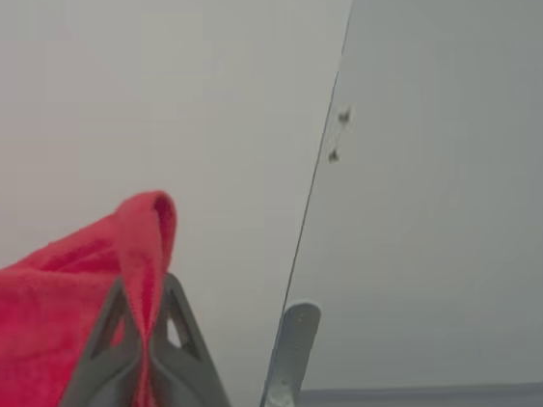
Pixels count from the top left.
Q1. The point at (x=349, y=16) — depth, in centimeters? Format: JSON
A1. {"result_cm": 35}

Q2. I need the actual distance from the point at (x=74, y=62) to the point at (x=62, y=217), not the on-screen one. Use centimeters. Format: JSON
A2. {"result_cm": 12}

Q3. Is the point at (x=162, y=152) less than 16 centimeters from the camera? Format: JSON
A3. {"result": false}

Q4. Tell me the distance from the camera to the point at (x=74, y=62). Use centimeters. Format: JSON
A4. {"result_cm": 29}

